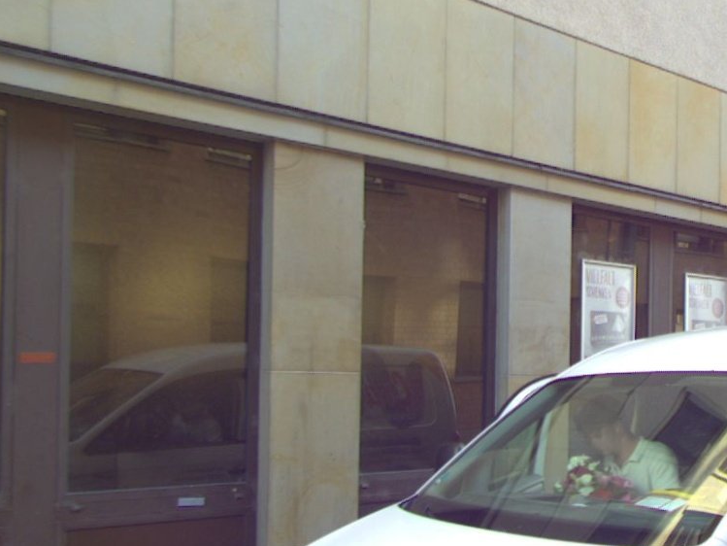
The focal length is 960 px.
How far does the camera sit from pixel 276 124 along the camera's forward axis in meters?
5.74

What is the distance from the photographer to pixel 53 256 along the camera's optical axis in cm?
519

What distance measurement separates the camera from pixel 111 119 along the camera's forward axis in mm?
5385

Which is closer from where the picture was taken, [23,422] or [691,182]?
[23,422]

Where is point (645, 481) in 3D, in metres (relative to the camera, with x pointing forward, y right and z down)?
(3.93, 1.21, 0.85)

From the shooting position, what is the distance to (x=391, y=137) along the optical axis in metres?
6.18

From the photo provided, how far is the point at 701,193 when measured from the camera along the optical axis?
7.92 meters

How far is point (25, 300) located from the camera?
5.09 metres

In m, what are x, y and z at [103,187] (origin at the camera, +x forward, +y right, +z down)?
(5.36, -1.31, -0.41)

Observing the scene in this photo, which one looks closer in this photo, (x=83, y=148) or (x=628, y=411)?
(x=628, y=411)

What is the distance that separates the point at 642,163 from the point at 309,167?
298cm

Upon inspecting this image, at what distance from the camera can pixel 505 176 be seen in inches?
262

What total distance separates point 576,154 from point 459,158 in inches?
43.7

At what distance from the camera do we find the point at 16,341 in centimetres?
508

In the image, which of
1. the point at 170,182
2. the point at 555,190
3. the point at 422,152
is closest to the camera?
the point at 170,182

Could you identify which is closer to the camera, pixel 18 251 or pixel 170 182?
pixel 18 251

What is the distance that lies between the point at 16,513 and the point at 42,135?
1794mm

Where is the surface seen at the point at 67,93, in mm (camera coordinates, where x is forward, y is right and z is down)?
(5176, -1417, -829)

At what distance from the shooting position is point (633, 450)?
401 cm

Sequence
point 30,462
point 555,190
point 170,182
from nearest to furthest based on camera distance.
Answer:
point 30,462 → point 170,182 → point 555,190

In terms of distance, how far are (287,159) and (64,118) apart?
1.18m

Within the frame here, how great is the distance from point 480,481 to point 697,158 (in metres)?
4.93

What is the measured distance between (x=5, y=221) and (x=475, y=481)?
2641 millimetres
